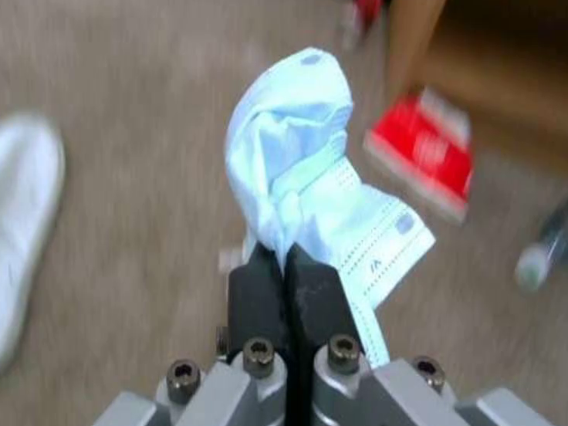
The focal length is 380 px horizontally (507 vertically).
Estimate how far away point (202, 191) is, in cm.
53.3
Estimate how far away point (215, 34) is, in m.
0.722
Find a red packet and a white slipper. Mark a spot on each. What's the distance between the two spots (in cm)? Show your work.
Red packet: at (420, 140), depth ≈ 59.7 cm
White slipper: at (6, 205), depth ≈ 43.2 cm
Gap in the image plane ≈ 56.6 cm
Depth gap = 59.7 − 43.2 = 16.5 cm
Straight-line distance = √(gap in the image plane² + depth gap²) = √(56.6² + 16.5²) = 59.0 cm
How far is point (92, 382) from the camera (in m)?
0.388
